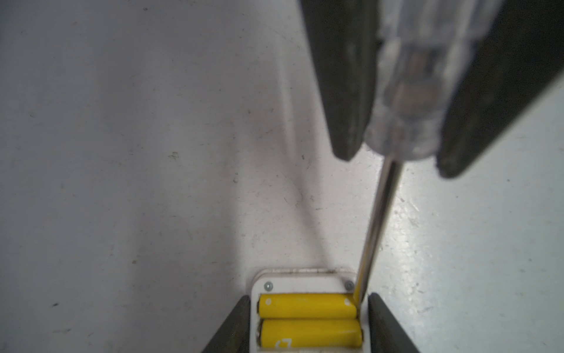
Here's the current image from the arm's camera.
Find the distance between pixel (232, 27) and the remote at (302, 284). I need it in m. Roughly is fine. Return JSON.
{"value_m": 0.14}

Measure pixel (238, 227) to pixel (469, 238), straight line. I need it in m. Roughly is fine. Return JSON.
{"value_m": 0.12}

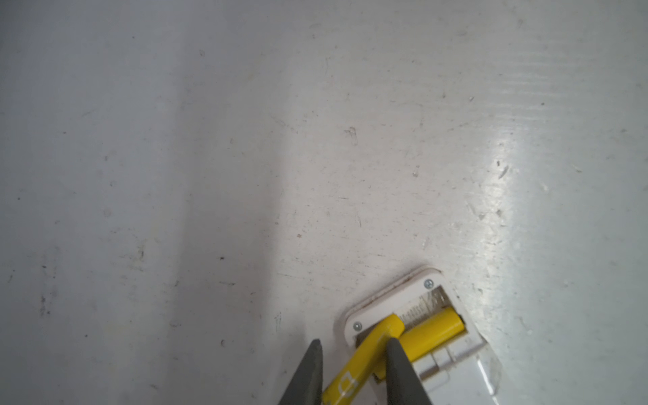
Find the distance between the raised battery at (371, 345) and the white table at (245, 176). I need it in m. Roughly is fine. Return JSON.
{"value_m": 0.10}

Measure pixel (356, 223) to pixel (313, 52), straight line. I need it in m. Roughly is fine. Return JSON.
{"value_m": 0.08}

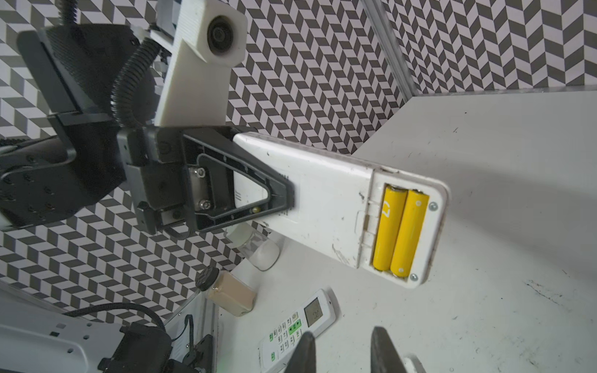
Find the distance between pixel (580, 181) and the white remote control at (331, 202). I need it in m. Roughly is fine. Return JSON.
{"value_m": 0.31}

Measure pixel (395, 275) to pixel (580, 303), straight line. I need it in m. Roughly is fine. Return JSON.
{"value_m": 0.20}

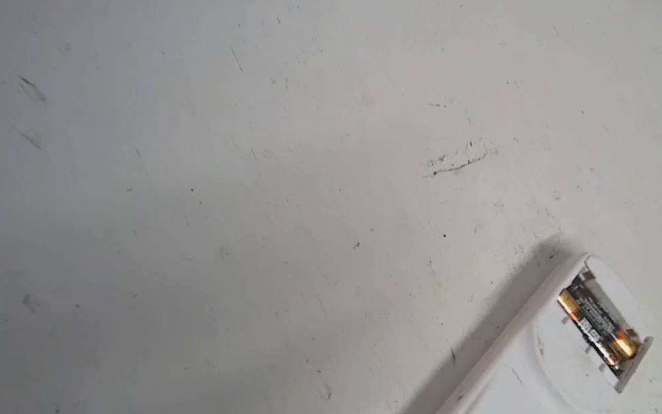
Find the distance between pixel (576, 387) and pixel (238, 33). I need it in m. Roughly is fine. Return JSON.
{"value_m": 0.19}

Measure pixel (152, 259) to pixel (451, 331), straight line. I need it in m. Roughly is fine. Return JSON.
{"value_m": 0.11}

